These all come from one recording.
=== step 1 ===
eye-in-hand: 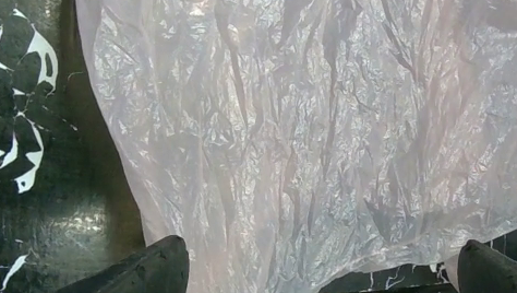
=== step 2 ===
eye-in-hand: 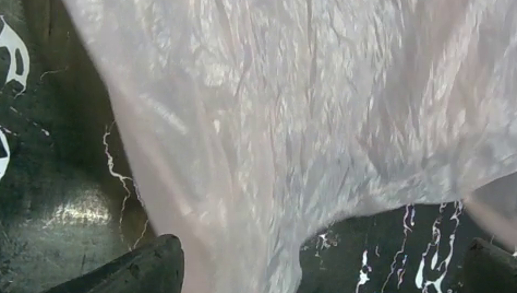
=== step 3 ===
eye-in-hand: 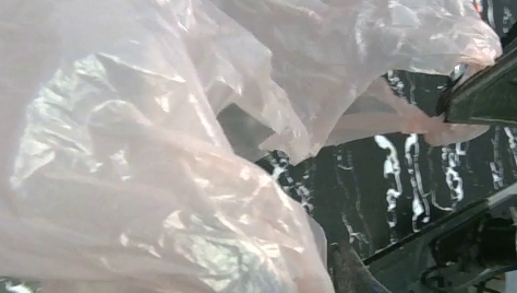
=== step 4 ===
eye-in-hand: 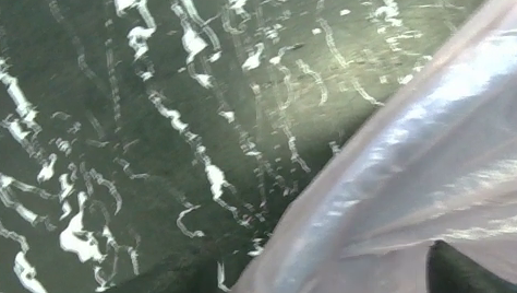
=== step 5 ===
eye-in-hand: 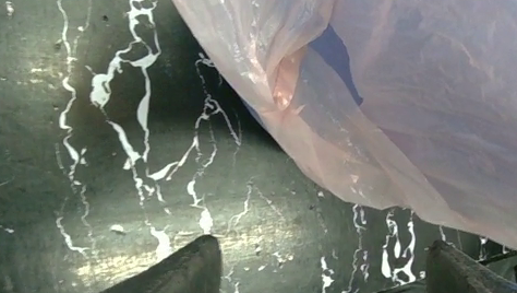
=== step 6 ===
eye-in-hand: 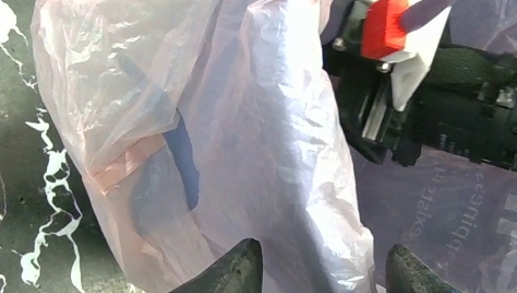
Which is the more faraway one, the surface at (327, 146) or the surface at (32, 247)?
The surface at (32, 247).

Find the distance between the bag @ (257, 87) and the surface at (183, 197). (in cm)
Around 7 cm.

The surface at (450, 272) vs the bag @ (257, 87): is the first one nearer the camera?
No.

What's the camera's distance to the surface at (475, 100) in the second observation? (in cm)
Around 27 cm.

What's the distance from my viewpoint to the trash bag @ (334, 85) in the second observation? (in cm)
Around 25 cm.

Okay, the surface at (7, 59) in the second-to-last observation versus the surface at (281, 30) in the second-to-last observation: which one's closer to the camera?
The surface at (281, 30) in the second-to-last observation.

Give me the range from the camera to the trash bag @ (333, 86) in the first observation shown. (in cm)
Around 27 cm.

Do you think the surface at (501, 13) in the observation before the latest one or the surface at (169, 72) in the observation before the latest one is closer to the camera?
The surface at (501, 13) in the observation before the latest one.

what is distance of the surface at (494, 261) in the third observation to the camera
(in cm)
Around 52 cm.

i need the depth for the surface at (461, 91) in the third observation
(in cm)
Around 22 cm.

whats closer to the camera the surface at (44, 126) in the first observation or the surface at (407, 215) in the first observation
The surface at (44, 126) in the first observation.

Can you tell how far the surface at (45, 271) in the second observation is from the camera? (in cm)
Around 24 cm.

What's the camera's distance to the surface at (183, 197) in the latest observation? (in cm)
Around 18 cm.

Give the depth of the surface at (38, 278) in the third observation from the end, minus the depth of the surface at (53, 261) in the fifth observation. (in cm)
11 cm.

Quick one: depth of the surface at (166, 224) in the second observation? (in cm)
Around 22 cm.

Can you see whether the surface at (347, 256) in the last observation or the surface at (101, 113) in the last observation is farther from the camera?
The surface at (101, 113) in the last observation.

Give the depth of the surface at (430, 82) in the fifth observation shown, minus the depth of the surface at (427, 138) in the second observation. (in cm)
-14 cm.

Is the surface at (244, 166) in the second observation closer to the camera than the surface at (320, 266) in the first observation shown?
Yes.

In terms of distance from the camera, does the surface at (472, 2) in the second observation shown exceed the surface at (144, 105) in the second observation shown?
Yes.

